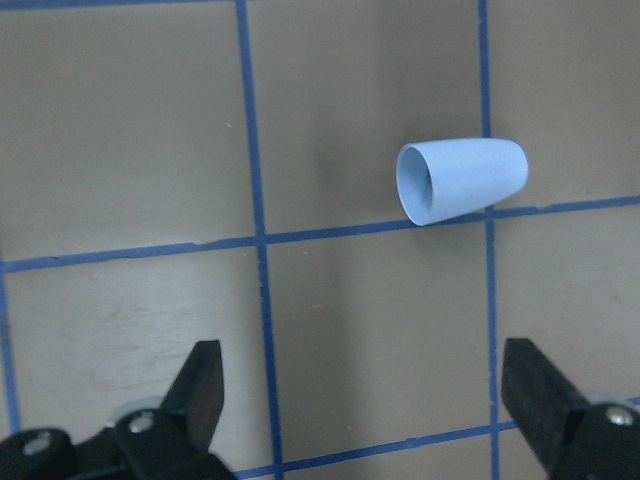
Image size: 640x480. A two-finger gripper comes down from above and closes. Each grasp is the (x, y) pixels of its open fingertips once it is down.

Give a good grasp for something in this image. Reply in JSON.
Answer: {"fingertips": [[456, 132], [466, 219]]}

